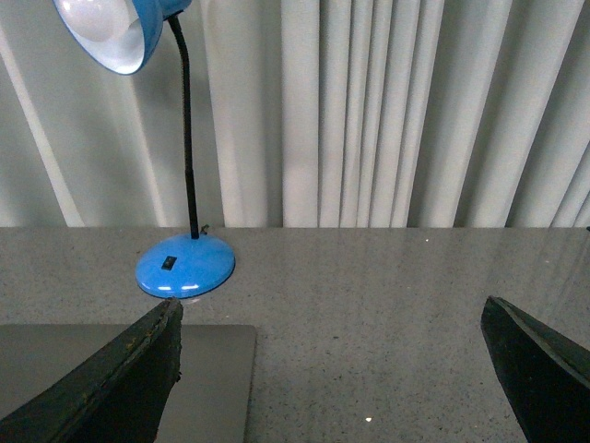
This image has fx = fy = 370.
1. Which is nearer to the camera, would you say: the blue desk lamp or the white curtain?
blue desk lamp
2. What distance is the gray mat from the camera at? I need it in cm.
34.3
